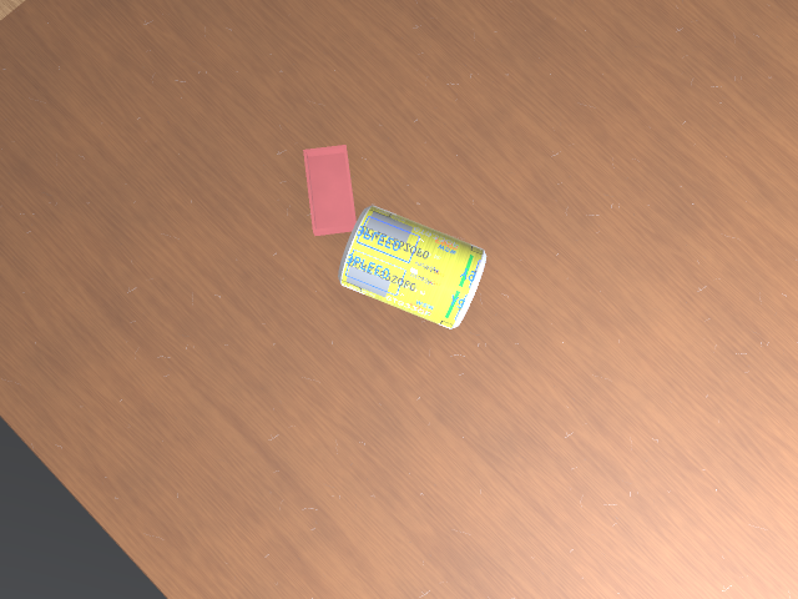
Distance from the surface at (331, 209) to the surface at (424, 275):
13.2cm
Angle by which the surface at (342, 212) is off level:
0°
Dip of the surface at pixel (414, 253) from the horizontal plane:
5°
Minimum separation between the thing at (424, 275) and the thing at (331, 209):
0.6cm
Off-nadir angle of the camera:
8°
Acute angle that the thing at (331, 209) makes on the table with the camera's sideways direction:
82°
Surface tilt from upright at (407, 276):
65°
